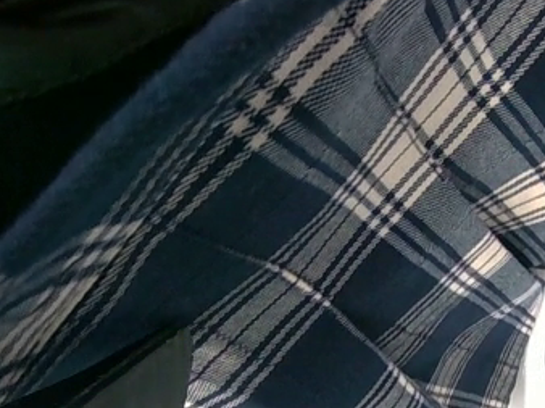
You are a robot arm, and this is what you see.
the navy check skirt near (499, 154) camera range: 19 centimeters
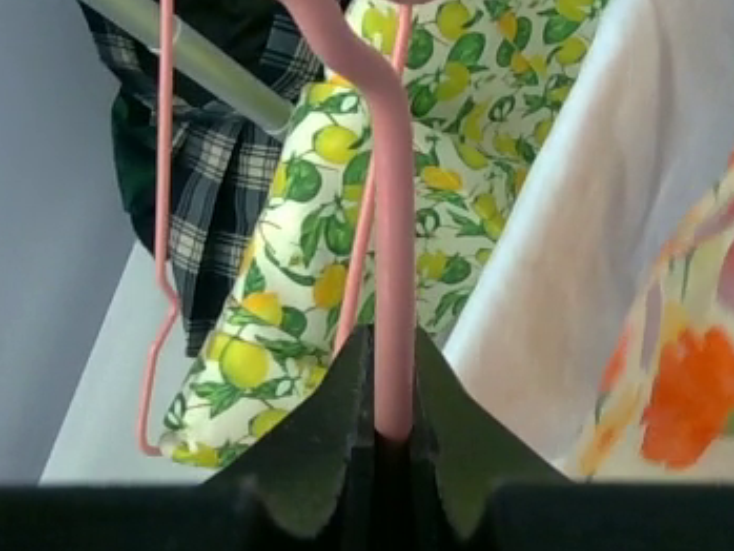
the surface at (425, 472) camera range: 8 centimeters
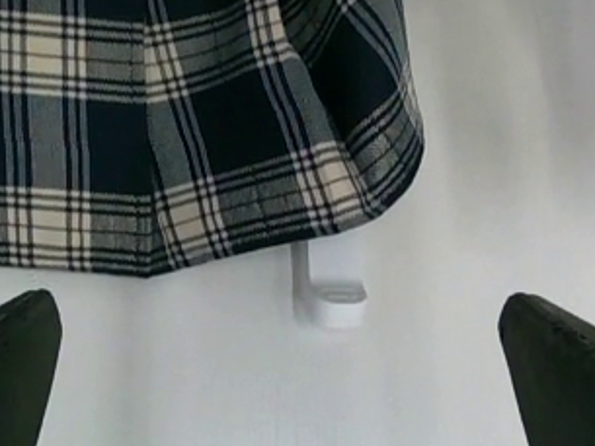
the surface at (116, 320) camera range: 38 centimeters
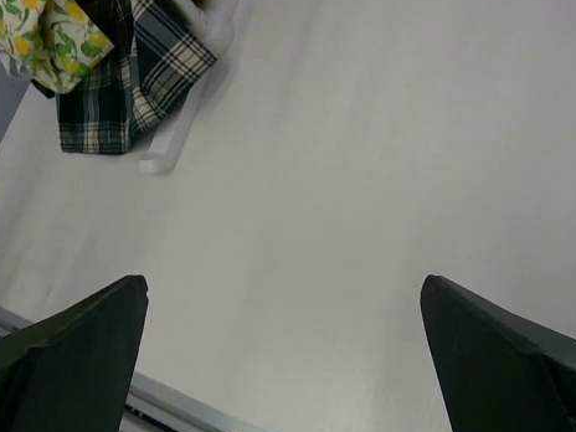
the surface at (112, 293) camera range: 13 centimeters
